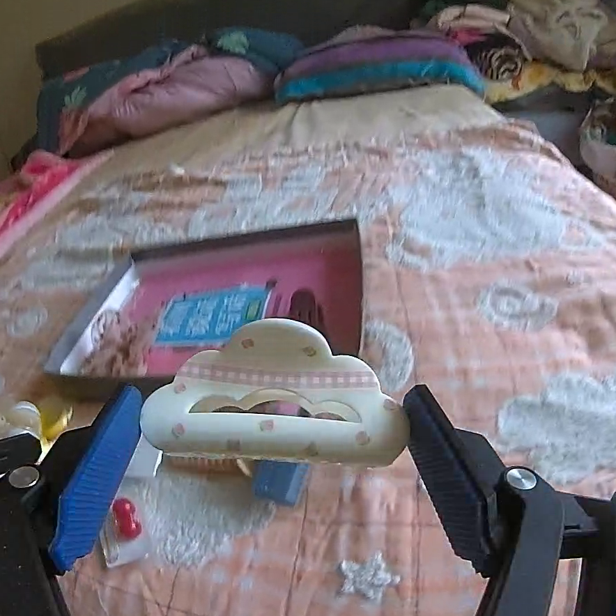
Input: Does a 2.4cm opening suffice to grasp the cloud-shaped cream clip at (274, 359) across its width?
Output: No.
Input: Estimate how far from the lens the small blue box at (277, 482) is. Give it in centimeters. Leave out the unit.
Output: 25.5
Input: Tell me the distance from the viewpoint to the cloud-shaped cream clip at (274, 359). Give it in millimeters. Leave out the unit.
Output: 117
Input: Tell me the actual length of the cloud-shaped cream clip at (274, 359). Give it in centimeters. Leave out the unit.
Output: 6.0
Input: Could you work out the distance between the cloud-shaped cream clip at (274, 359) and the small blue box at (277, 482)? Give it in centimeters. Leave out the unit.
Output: 17.6
